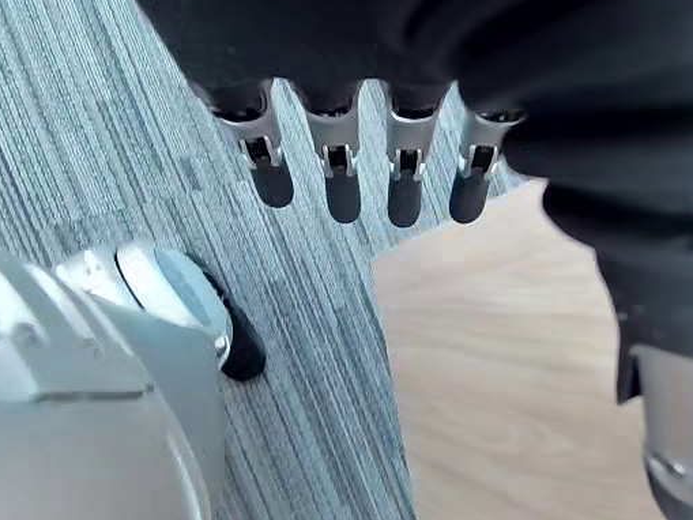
In this image, the depth of the spot at x=91, y=229 is roughly 56.9 centimetres.
In this image, the depth of the spot at x=168, y=488 is roughly 16.0 centimetres.
The range from the camera to the spot at x=232, y=169 is 64.3 centimetres.
The camera is separated from the spot at x=113, y=429 by 15.1 centimetres.
